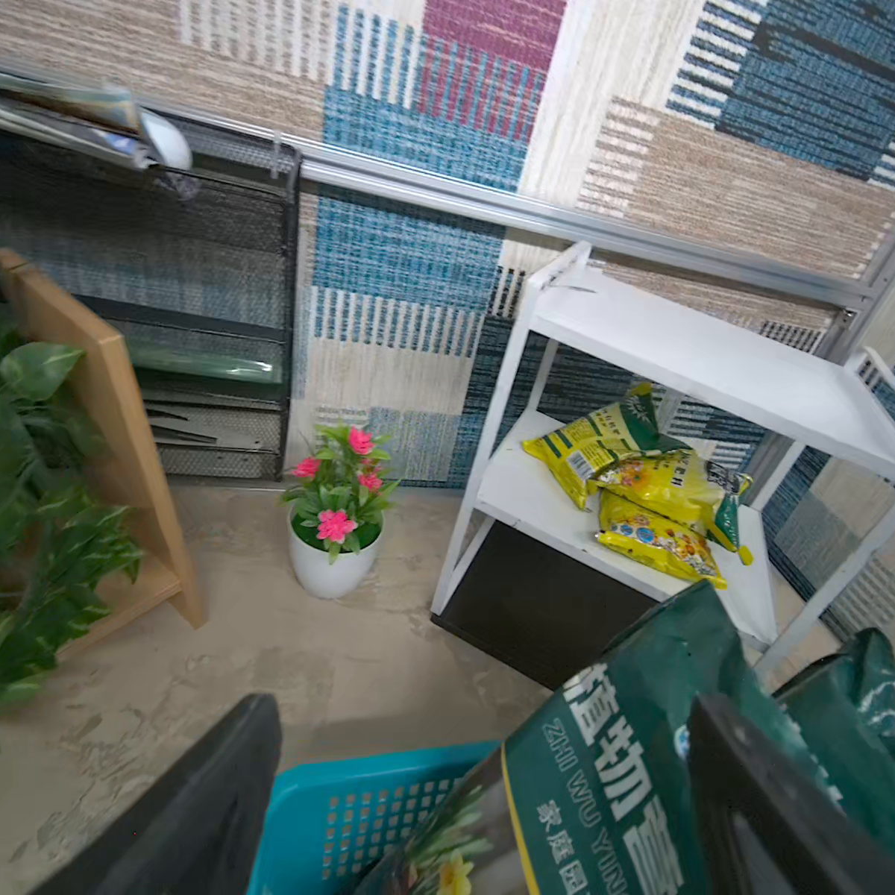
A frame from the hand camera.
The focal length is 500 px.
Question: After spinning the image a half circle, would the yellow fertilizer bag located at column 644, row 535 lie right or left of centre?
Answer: left

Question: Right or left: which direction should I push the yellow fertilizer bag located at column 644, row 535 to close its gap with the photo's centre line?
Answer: left

